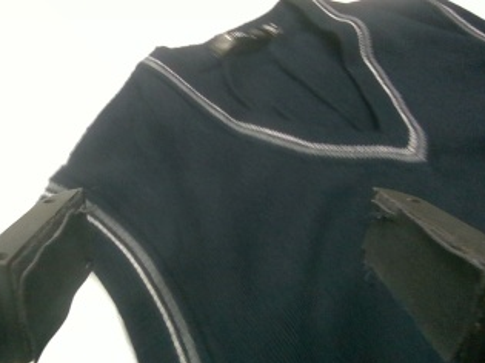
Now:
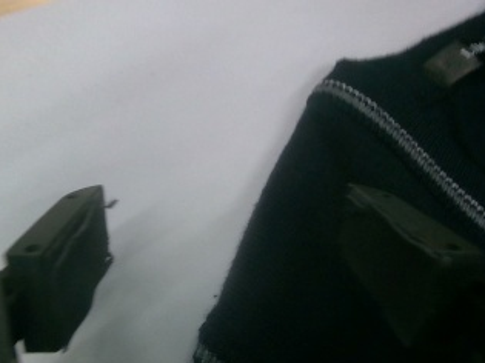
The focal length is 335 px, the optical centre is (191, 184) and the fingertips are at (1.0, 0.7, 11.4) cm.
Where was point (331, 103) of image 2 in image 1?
[146, 70]
